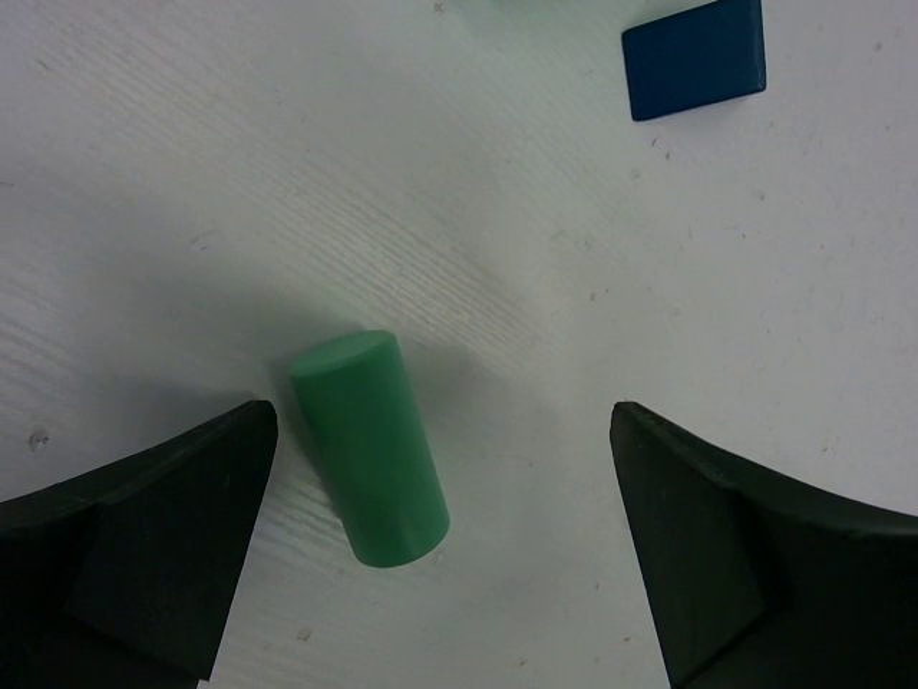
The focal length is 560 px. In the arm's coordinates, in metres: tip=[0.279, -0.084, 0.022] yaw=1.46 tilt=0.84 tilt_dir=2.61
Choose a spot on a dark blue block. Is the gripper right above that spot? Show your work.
Dark blue block: pixel (696, 58)
Going straight down, the gripper lands at: (433, 438)
Error right in the image: about 0.091 m
Error up in the image: about 0.115 m
Image right, in the arm's axes = (cos(yaw), sin(yaw)) = (cos(1.46), sin(1.46)) = (0.111, 0.994)
Image up, in the arm's axes = (-sin(yaw), cos(yaw)) = (-0.994, 0.111)
Move = error right * image right + error up * image up = 0.091 * (0.111, 0.994) + 0.115 * (-0.994, 0.111) = (-0.104, 0.103) m
New position = tip + move = (0.279, -0.084) + (-0.104, 0.103) = (0.175, 0.019) m
Length of the move = sqrt((-0.104)^2 + 0.103^2) = 0.146 m
Lined up (within 0.02 m)? 0.146 >= 0.02, so no
